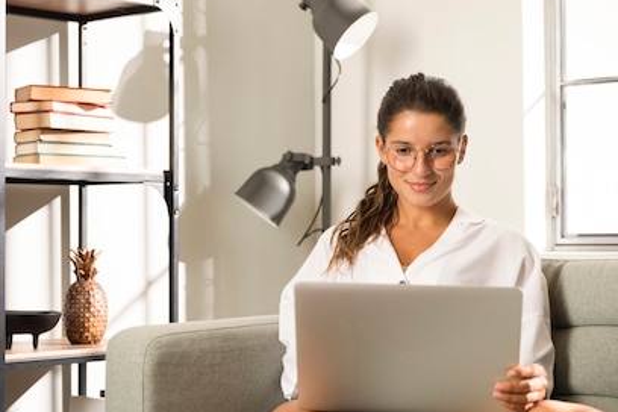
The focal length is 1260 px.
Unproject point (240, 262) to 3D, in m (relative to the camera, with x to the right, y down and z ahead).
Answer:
(-0.23, 0.19, 4.10)

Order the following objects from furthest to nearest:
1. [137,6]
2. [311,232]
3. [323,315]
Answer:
[311,232] > [137,6] > [323,315]

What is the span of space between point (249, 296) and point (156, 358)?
68.8 inches

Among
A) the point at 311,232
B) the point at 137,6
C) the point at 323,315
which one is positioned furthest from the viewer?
the point at 311,232

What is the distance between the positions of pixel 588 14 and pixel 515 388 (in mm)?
2042

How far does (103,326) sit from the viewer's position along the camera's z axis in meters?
3.30

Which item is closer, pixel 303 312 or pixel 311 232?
pixel 303 312

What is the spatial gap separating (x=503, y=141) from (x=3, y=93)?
155 centimetres

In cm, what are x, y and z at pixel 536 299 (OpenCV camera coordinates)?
(43, 18, 236)

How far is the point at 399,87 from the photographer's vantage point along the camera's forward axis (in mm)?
2475

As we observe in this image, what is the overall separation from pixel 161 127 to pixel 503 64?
106 centimetres

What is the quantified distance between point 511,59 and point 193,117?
3.31 ft

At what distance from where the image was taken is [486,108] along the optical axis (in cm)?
386

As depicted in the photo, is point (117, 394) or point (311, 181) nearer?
point (117, 394)

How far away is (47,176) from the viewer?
3.17 metres

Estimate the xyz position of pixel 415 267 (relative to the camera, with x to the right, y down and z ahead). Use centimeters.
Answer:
(21, 12, 243)

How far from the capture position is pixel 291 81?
426cm

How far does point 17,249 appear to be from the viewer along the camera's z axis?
350 cm

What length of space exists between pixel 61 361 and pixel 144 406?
2.66 feet

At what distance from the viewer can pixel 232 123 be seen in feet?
13.4

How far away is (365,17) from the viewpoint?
3.69 m

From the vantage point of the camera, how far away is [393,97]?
8.12ft
